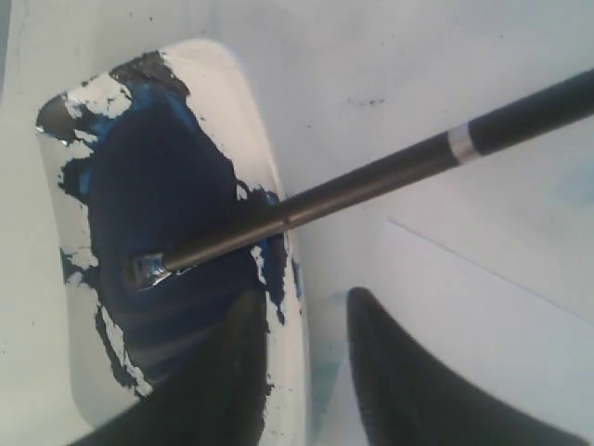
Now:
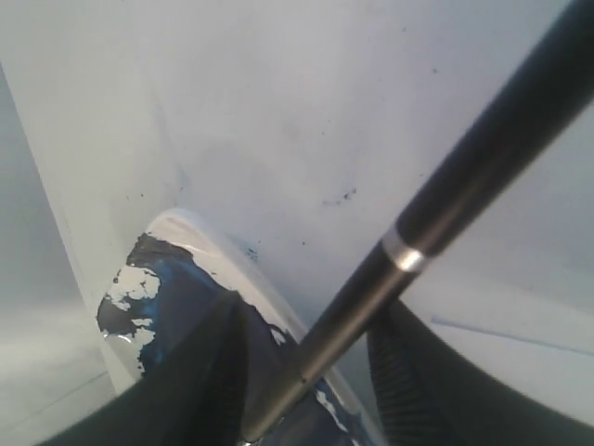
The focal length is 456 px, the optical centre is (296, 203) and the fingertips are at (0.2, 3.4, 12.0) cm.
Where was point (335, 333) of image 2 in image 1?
[342, 193]
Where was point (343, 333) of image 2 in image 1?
[352, 193]
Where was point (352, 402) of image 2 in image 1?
[297, 256]
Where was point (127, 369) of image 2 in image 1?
[46, 172]
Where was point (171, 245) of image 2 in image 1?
[172, 76]
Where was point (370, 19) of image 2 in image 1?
out of view
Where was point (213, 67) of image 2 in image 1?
out of view
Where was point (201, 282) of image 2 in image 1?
[182, 122]
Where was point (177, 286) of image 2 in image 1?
[149, 117]
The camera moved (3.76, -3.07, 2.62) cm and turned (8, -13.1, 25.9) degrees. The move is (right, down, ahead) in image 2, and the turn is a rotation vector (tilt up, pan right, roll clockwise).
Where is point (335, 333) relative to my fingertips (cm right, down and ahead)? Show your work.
Same point in image 1: (342, 193)
Lens distortion: small
Corrected for the turn = (342, 193) rotated by (-8, 13.1, -25.9) degrees = (454, 212)
Disparity in y = 212 − 333 = -121 px
Pixels from centre = 212 − 203 = 9 px
Depth = (focal length × move down − pixels from centre × move ahead) ÷ disparity = (456 × (-3.07) − 9 × 2.62) ÷ (-121) = (-1399.92 − 23.58) ÷ (-121) = -1423.5 ÷ (-121) = 11.8 cm
Right of the camera = (x − centre x) × depth ÷ focal length = (335 − 296) × 11.8 ÷ 456 = 1.0 cm
Down from the camera = (y − centre y) × depth ÷ focal length = (333 − 203) × 11.8 ÷ 456 = 3.4 cm
From the fingertips = (right, down, depth) − fingertips = (1.0, 3.4, 11.8) − (0.2, 3.4, 12.0) = (0.8, 0.0, -0.2) cm
If I closed now, would that point be between the fingertips? yes
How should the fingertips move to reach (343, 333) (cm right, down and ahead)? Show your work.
Same point in image 1: (352, 193)
Lens distortion: small
Corrected for the turn = (352, 193) rotated by (-8, 13.1, -25.9) degrees = (463, 207)
Disparity in y = 207 − 333 = -126 px
Pixels from centre = 207 − 203 = 4 px
Depth = (focal length × move down − pixels from centre × move ahead) ÷ disparity = (456 × (-3.07) − 4 × 2.62) ÷ (-126) = (-1399.92 − 10.48) ÷ (-126) = -1410.4 ÷ (-126) = 11.2 cm
Right of the camera = (x − centre x) × depth ÷ focal length = (343 − 296) × 11.2 ÷ 456 = 1.2 cm
Down from the camera = (y − centre y) × depth ÷ focal length = (333 − 203) × 11.2 ÷ 456 = 3.2 cm
From the fingertips = (right, down, depth) − fingertips = (1.2, 3.2, 11.2) − (0.2, 3.4, 12.0) = (1.0, -0.2, -0.8) cm
If I closed now, would that point be between the fingertips? yes
